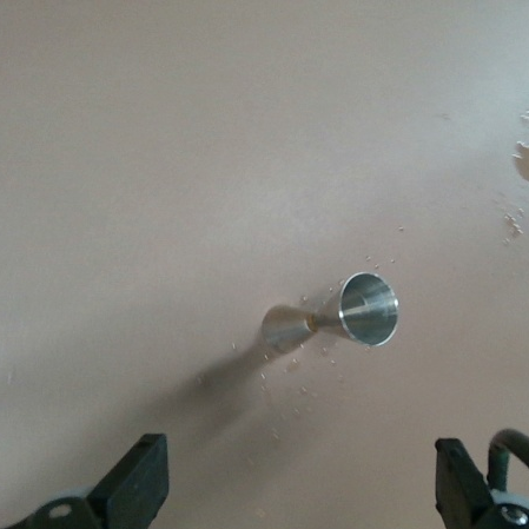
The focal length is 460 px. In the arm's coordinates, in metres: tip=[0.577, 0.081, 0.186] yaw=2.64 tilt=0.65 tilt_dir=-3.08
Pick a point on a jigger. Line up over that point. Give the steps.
Jigger: at (359, 312)
Going straight down, the gripper lands at: (172, 433)
Offset right in the picture: about 0.098 m
Offset up in the picture: about 0.079 m
Picture right, in the arm's axes = (cos(yaw), sin(yaw)) = (cos(2.64), sin(2.64)) = (-0.877, 0.481)
Picture up, in the arm's axes = (-sin(yaw), cos(yaw)) = (-0.481, -0.877)
Move = offset right * picture right + offset up * picture up = 0.098 * (-0.877, 0.481) + 0.079 * (-0.481, -0.877) = (-0.124, -0.022) m
New position = tip + move = (0.577, 0.081) + (-0.124, -0.022) = (0.453, 0.059) m
Length of the move = sqrt((-0.124)^2 + (-0.022)^2) = 0.126 m
Already lined up (within 0.02 m)? 0.126 >= 0.02, so no
